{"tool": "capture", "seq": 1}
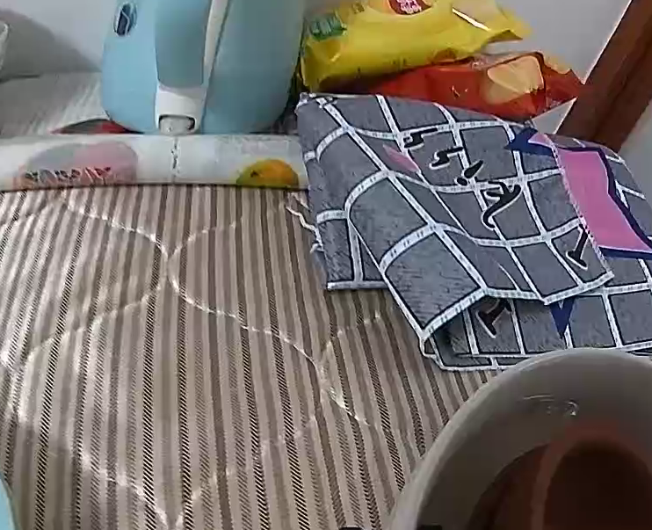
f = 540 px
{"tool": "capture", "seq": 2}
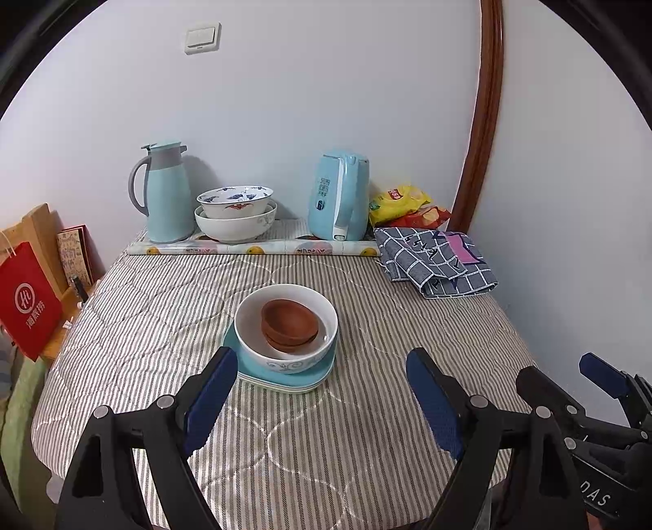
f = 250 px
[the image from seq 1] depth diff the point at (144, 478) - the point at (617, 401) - 79 millimetres
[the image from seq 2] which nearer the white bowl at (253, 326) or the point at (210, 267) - The white bowl at (253, 326)
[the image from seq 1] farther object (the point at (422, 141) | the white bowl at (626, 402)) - The point at (422, 141)
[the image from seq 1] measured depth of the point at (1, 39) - 320 millimetres
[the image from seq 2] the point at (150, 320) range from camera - 344 millimetres
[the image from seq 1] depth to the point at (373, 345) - 280 millimetres
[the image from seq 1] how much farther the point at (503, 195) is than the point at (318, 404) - 88 millimetres
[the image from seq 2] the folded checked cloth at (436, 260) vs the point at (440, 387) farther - The folded checked cloth at (436, 260)
